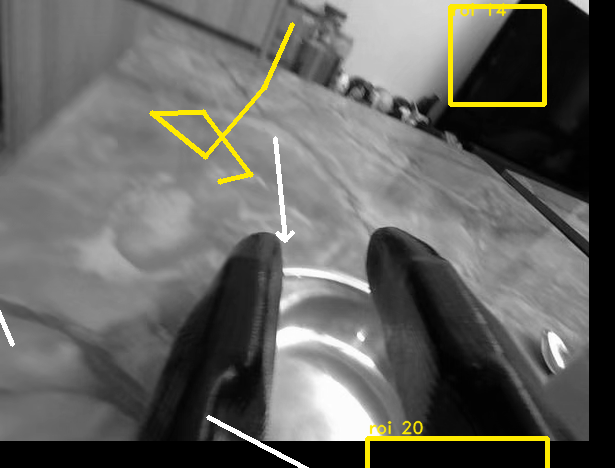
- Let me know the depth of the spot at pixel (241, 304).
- Close to 2.6 inches.
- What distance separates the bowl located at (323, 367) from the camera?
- About 8.2 inches.
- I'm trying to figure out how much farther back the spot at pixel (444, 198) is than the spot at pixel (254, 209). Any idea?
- Approximately 10.3 inches.
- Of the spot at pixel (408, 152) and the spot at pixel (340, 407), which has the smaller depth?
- Looks like the spot at pixel (340, 407).
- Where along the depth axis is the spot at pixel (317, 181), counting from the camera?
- 17.6 inches, roughly.
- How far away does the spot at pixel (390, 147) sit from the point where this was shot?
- It's 28.2 inches away.
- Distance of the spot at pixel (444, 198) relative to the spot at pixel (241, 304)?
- Straight line: 23.4 inches.
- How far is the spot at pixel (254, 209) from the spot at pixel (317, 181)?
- Just about 5.1 inches.
